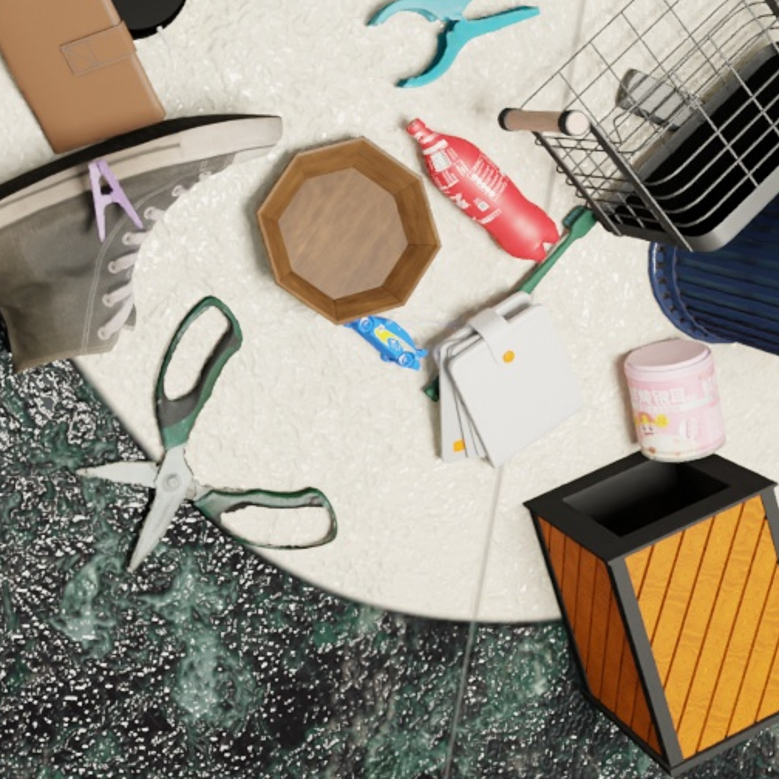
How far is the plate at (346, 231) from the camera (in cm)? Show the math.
Endpoints: (276, 178), (421, 280)
Actual size ≈ 12.5 cm
Size in pixels = sqrt((421 - 276)^2 + (280 - 178)^2) = 177 px
Focal length ≈ 1420 px
Depth = focal length * actual size / size in pixels = 1420 * 12.5 / 177 = 100.3 cm
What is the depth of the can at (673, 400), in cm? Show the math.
Endpoints: (663, 339), (686, 461)
Actual size ≈ 9.5 cm
Size in pixels = sqrt((686 - 663)^2 + (461 - 339)^2) = 124 px
Depth = focal length * actual size / size in pixels = 1420 * 9.5 / 124 = 108.8 cm
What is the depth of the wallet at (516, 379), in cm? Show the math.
Endpoints: (503, 299), (503, 465)
Actual size ≈ 12.3 cm
Size in pixels = 465 - 299 = 166 px
Depth = focal length * actual size / size in pixels = 1420 * 12.3 / 166 = 105.2 cm
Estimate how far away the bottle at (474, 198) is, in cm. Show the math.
Endpoints: (408, 121), (548, 255)
Actual size ≈ 14.1 cm
Size in pixels = sqrt((548 - 408)^2 + (255 - 121)^2) = 194 px
Depth = focal length * actual size / size in pixels = 1420 * 14.1 / 194 = 103.2 cm
